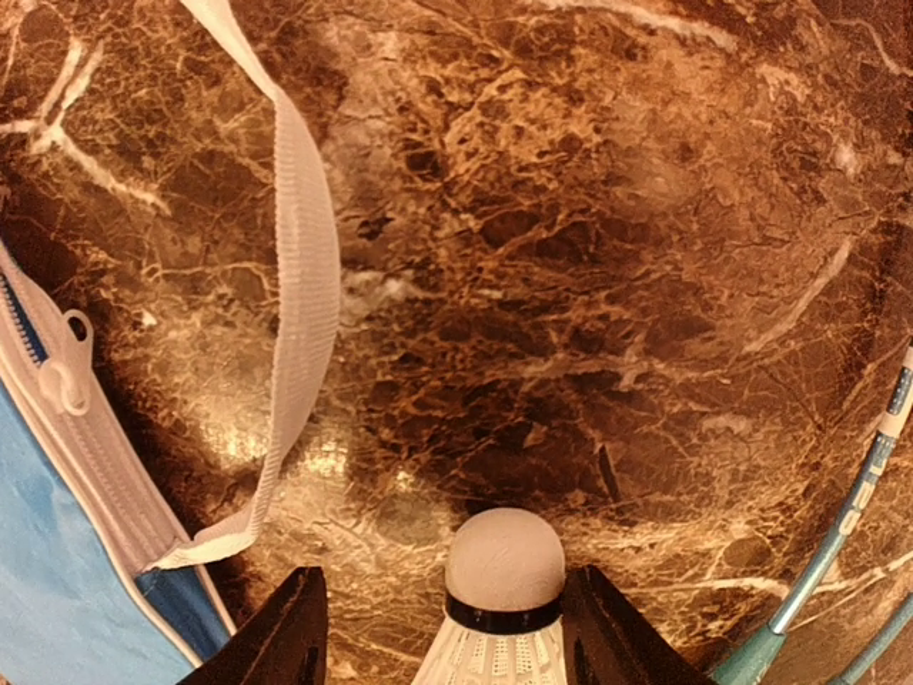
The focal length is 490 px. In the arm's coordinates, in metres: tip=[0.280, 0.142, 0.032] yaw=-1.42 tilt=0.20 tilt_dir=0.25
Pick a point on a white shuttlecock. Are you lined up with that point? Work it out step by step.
White shuttlecock: pixel (508, 562)
Going straight down, the gripper lands at: (444, 588)
Error right in the image ≈ 0.013 m
Error up in the image ≈ 0.006 m
Image right, in the arm's axes = (cos(yaw), sin(yaw)) = (cos(-1.42), sin(-1.42)) = (0.150, -0.989)
Image up, in the arm's axes = (-sin(yaw), cos(yaw)) = (0.989, 0.150)
Move = error right * image right + error up * image up = 0.013 * (0.150, -0.989) + 0.006 * (0.989, 0.150) = (0.008, -0.012) m
Target = tip + move = (0.280, 0.142) + (0.008, -0.012) = (0.288, 0.130) m
Length of the move = sqrt(0.008^2 + (-0.012)^2) = 0.014 m
Lined up (within 0.02 m)? 0.014 < 0.02, so yes
